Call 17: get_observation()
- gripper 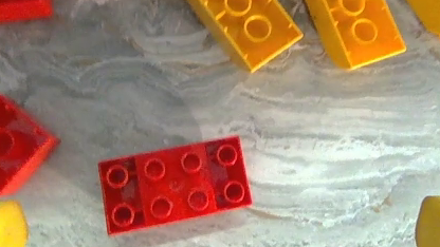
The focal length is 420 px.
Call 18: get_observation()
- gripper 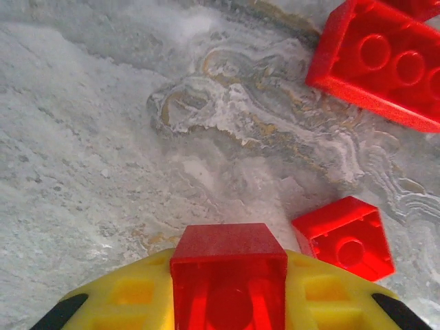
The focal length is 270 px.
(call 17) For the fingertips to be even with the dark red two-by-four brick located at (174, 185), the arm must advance 2.8 in.
